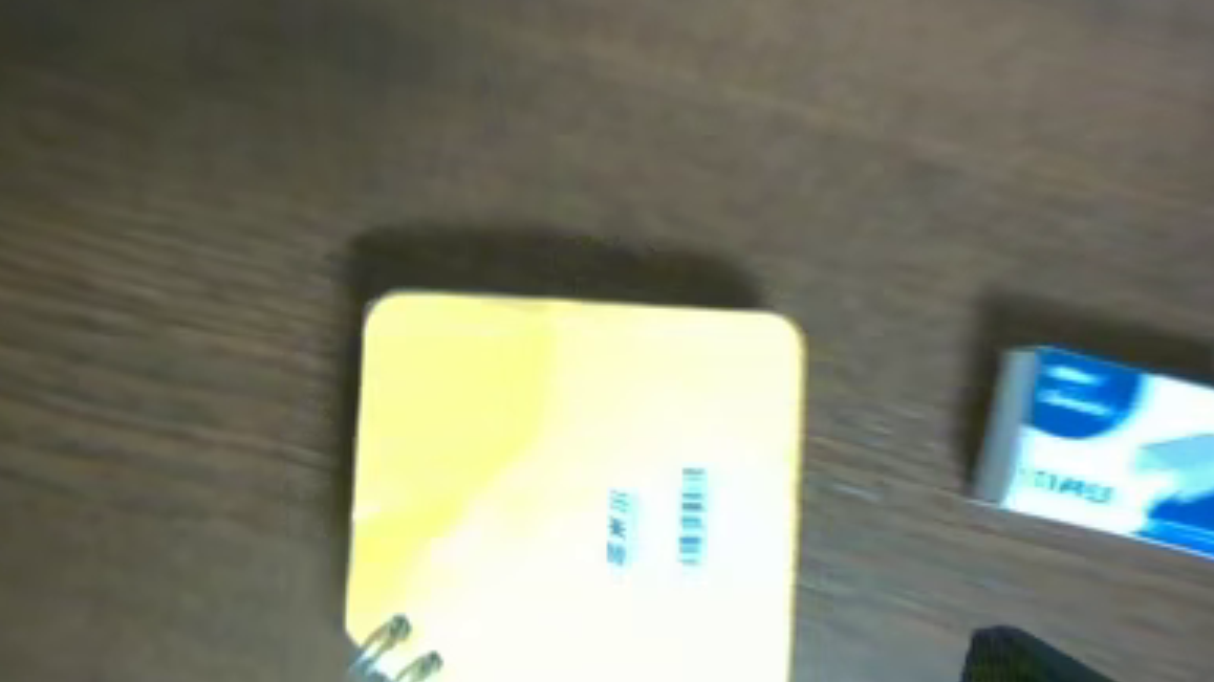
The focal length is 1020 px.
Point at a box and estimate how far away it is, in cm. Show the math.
Location: (1133, 454)
Edge pixels: (1123, 537), (1161, 378)
Apparent size = sqrt((1161 - 1123)**2 + (537 - 378)**2) = 163 px
Real size ~ 3.0 cm
Distance from the camera = focal length * real size / apparent size = 1020 * 3.0 / 163 = 18.8 cm
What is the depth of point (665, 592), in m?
0.184
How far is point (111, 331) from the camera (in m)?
0.197
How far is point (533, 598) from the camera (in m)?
0.182
